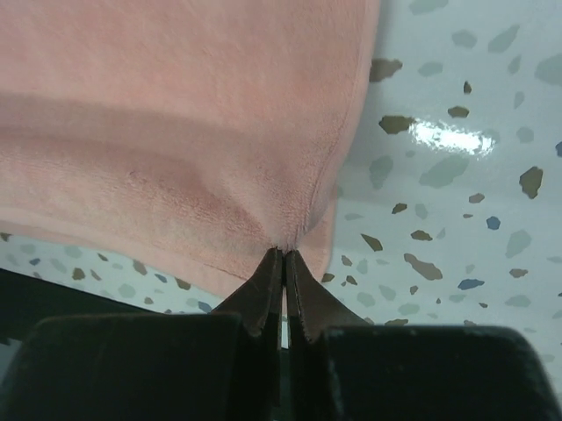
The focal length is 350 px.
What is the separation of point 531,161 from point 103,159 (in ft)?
0.837

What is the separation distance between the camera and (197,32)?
0.184 meters

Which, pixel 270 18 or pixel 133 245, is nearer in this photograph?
pixel 270 18

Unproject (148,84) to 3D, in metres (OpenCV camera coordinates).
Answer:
(-0.083, -0.078, 0.204)

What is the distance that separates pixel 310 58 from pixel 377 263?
0.142 meters

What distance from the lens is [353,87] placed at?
16.8 centimetres

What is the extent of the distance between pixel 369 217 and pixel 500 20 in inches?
4.80

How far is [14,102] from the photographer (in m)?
0.226

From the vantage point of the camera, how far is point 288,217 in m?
0.187

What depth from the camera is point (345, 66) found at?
0.550 feet

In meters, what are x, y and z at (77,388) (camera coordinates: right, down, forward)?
(-0.018, 0.015, 0.030)

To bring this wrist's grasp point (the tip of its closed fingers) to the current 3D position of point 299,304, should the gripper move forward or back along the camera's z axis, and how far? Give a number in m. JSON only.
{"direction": "back", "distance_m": 0.064}

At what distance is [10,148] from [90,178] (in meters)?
0.061

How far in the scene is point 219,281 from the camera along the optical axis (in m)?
0.252

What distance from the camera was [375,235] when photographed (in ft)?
0.757

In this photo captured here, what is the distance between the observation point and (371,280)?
0.822 feet

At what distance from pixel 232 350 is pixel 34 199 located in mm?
268

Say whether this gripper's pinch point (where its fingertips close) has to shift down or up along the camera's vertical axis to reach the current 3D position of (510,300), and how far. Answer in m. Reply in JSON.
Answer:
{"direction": "down", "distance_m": 0.040}

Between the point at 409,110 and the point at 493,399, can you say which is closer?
the point at 493,399

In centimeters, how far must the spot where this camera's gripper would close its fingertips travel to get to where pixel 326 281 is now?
12.0

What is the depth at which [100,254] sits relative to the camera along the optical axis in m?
0.301

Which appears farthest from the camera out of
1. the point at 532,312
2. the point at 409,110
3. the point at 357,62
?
the point at 532,312

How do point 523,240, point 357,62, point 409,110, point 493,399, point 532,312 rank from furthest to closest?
1. point 532,312
2. point 523,240
3. point 409,110
4. point 357,62
5. point 493,399

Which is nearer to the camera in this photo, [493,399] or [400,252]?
[493,399]

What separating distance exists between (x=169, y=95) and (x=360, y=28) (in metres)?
0.114

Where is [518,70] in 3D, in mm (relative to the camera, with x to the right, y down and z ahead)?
(112, -71, 165)

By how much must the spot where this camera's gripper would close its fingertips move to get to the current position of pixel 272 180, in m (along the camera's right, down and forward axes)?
(-0.007, -0.038, 0.044)
